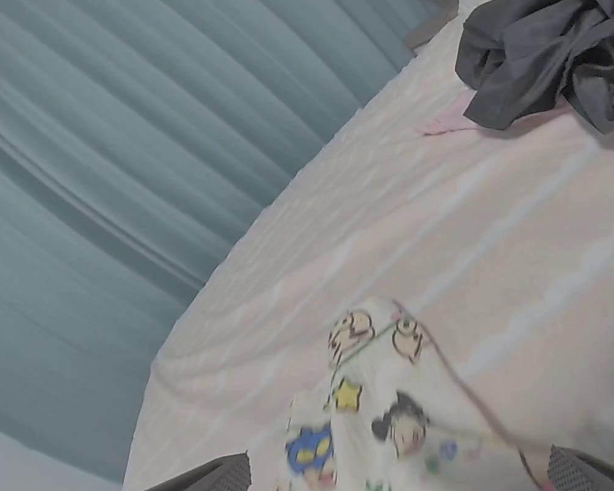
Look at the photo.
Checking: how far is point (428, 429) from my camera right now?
14.9 centimetres or so.
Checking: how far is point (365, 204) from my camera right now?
42.2 centimetres or so.
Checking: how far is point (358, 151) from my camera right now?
61.8 centimetres or so.
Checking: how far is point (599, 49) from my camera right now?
13.7 centimetres or so.
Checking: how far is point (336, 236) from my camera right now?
43.1 centimetres or so.
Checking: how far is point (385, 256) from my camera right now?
30.4 centimetres or so.
